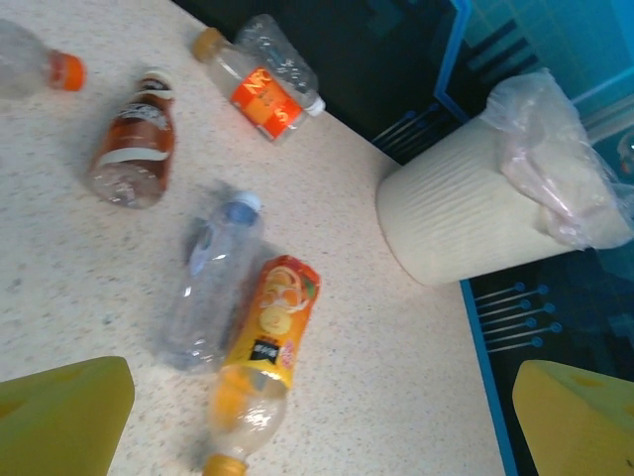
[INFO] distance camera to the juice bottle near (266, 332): 13.0 inches
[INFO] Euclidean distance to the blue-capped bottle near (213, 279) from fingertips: 11.8 inches
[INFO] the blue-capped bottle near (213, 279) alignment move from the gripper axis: 4.2 inches left, then 5.3 inches down
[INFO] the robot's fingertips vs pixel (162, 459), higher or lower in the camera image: higher
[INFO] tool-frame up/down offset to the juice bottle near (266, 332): 5.9 inches down
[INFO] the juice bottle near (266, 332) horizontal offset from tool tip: 1.9 inches left
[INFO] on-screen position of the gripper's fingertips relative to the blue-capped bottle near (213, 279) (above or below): below
